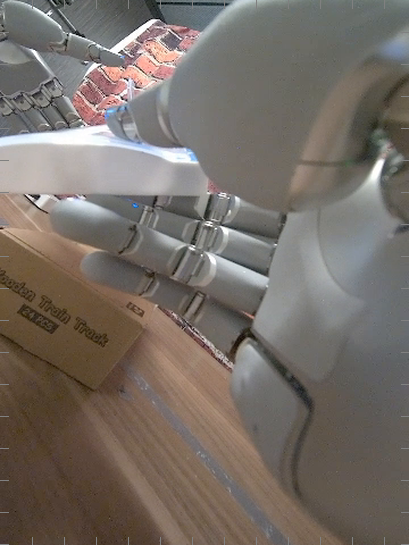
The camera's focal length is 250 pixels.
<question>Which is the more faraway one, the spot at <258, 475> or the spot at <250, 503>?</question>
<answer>The spot at <258, 475></answer>
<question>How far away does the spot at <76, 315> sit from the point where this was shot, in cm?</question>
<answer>21.9 centimetres</answer>
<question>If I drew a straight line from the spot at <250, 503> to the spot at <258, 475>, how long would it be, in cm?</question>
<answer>4.4 centimetres</answer>
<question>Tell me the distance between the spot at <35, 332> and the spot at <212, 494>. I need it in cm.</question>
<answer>17.5 centimetres</answer>
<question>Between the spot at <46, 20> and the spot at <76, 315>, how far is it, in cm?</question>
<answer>32.1 centimetres</answer>
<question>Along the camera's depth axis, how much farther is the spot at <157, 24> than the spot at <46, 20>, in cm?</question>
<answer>62.0 centimetres</answer>
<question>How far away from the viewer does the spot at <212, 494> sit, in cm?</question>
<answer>21.3 centimetres</answer>
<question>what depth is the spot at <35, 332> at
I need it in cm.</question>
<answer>21.6 centimetres</answer>
